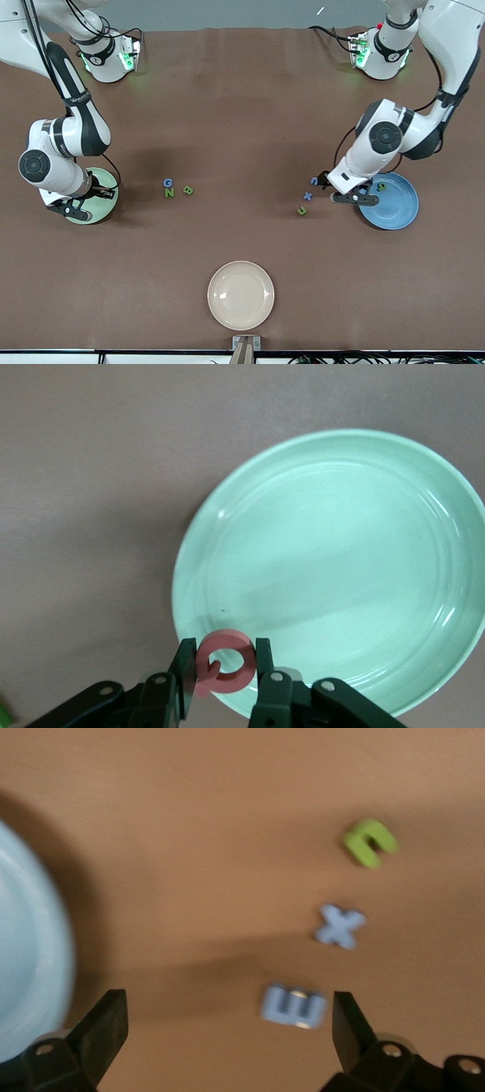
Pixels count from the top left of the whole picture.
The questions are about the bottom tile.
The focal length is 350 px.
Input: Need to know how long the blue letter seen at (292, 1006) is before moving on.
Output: 4.3 cm
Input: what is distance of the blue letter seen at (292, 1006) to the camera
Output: 22.5 cm
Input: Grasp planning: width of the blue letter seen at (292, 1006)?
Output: 2.4 cm
